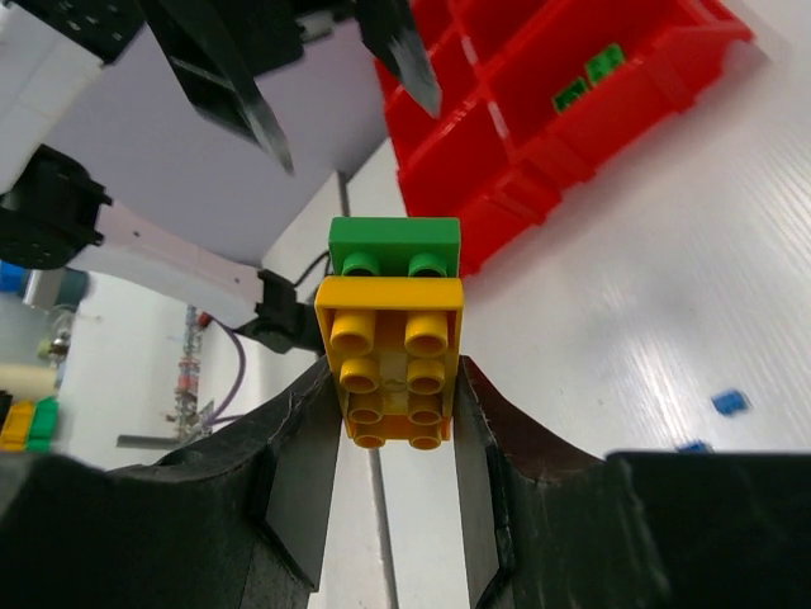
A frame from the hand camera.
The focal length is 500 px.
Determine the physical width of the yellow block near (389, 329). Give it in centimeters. I'd say 3.0 centimeters.
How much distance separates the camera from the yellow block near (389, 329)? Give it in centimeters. Around 11.4 centimeters.
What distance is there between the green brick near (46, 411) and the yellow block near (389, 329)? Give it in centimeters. I get 251.4 centimeters.
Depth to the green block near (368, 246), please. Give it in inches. Somewhere near 4.6 inches.
